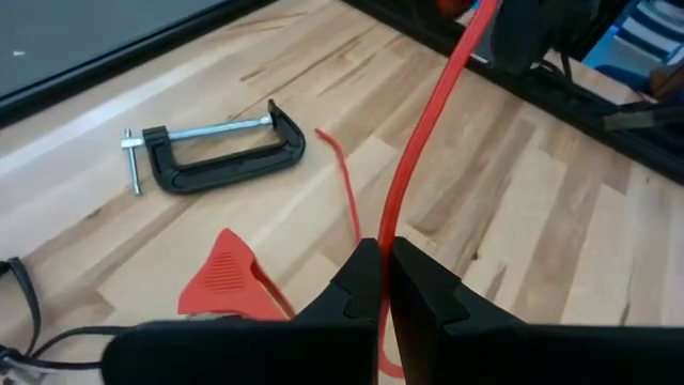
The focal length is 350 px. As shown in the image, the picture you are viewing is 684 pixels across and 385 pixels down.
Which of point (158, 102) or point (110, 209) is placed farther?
point (158, 102)

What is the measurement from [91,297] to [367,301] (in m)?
0.291

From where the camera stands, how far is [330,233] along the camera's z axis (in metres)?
0.332

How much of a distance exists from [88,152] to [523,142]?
502mm

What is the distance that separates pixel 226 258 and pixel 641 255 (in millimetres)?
435

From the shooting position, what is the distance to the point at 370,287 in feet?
0.233

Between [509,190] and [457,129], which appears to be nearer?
[509,190]

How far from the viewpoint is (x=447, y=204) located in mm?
374

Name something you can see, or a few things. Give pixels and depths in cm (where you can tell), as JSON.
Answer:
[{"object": "red cord", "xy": [428, 128]}, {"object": "black C-clamp", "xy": [218, 157], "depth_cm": 33.9}]

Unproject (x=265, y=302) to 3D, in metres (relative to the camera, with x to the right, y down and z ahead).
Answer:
(-0.052, 0.070, 0.227)

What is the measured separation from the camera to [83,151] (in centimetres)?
33.8

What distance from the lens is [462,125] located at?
45.1 centimetres

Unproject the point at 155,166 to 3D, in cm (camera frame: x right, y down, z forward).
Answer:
(-18.0, -2.8, 32.7)

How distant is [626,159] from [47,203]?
0.671m

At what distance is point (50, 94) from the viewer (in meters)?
0.358

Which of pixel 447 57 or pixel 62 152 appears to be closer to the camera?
pixel 62 152

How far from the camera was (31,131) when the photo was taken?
341 mm

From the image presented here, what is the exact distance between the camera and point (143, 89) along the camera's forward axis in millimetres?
397
